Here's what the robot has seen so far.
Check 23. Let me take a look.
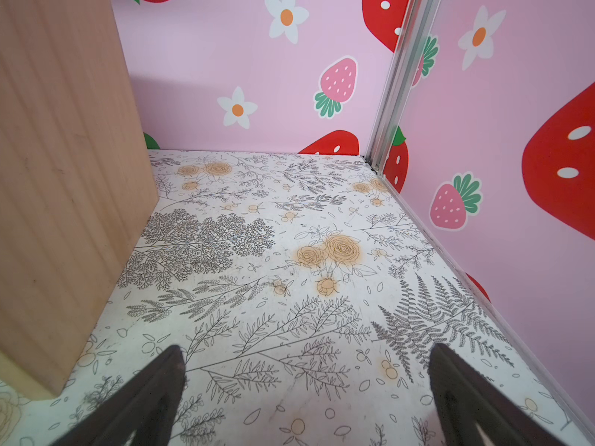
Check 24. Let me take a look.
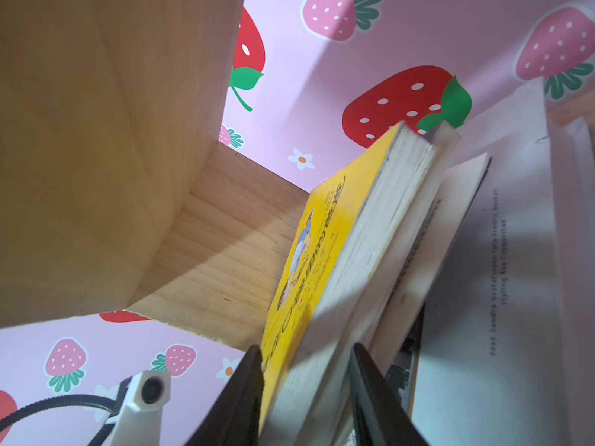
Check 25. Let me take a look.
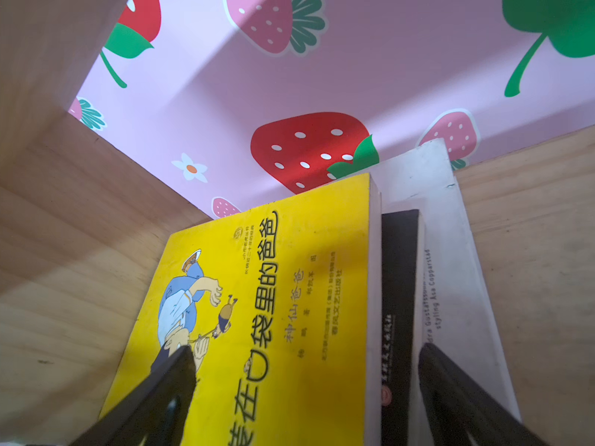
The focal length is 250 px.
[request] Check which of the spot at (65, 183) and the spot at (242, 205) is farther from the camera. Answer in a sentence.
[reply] Between the spot at (65, 183) and the spot at (242, 205), the one lying at greater depth is the spot at (242, 205).
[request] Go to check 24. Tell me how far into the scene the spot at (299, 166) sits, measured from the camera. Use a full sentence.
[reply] The distance between the camera and the spot at (299, 166) comes out to 22.4in.
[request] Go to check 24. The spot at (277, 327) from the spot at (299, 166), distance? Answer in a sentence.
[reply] From the spot at (277, 327) to the spot at (299, 166) it is 18.1in.
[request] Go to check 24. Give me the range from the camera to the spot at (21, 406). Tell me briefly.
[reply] Measured from the camera, the spot at (21, 406) is 20.0in away.
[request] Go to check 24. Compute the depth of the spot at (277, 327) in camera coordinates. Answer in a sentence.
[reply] The z-distance from the camera to the spot at (277, 327) is 5.8in.
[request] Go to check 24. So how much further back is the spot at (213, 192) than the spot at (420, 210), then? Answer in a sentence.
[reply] From the camera, the spot at (213, 192) is more distant than the spot at (420, 210) by 7.3in.
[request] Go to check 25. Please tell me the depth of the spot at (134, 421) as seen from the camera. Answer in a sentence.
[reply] As far as I can tell, the spot at (134, 421) is 2.6in from the camera.
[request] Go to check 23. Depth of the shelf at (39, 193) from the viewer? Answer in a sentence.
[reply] As far as I can tell, the shelf at (39, 193) is 5.7in from the camera.
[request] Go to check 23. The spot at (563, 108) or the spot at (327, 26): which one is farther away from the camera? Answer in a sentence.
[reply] Comparing the spot at (563, 108) with the spot at (327, 26), the object at greater depth is the spot at (327, 26).
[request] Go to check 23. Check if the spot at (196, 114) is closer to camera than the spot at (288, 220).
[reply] no
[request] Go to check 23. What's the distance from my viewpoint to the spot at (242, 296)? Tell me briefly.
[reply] From the lens, the spot at (242, 296) is about 8.9in away.
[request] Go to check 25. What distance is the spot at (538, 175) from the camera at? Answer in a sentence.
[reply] Looking through the camera, the spot at (538, 175) is about 5.8in away.
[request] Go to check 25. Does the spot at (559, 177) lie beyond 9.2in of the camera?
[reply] no
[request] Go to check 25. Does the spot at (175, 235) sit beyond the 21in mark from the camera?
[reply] no
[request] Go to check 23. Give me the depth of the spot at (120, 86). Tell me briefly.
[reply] From the lens, the spot at (120, 86) is about 8.8in away.
